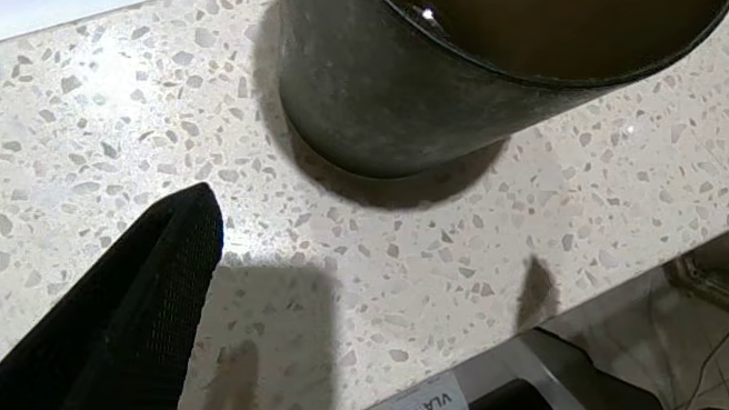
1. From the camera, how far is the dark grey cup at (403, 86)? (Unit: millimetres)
Depth: 121 mm.
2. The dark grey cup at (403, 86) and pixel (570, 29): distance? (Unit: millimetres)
The distance is about 61 mm.
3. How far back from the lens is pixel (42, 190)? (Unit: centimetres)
19.2 cm or so.
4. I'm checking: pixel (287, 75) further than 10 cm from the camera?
yep
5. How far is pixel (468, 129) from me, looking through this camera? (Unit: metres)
It's roughly 0.136 m from the lens.
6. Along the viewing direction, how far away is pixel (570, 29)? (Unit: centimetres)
Roughly 16.2 cm from the viewpoint.
